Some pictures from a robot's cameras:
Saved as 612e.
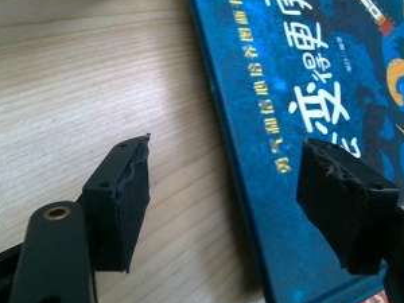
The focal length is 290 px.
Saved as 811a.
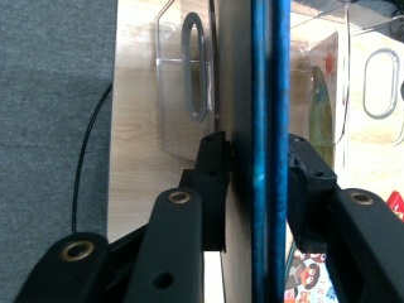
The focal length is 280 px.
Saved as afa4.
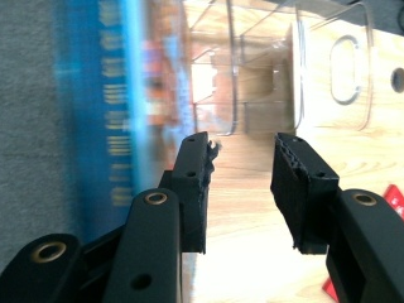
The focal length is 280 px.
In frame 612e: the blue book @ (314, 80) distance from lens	0.16 m.
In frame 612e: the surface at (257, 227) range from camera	0.11 m.
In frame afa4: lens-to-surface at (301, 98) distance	0.29 m.
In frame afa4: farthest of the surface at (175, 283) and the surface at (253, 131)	The surface at (253, 131).
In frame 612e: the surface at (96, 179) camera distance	0.07 m.
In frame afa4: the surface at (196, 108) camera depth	0.38 m.
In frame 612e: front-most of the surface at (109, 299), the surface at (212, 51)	The surface at (109, 299).
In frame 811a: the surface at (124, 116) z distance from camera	0.31 m.
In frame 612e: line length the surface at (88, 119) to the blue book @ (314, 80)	0.12 m.
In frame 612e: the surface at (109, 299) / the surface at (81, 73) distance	0.10 m.
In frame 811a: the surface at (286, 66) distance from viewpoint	0.06 m.
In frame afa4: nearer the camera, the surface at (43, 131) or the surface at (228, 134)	The surface at (228, 134).
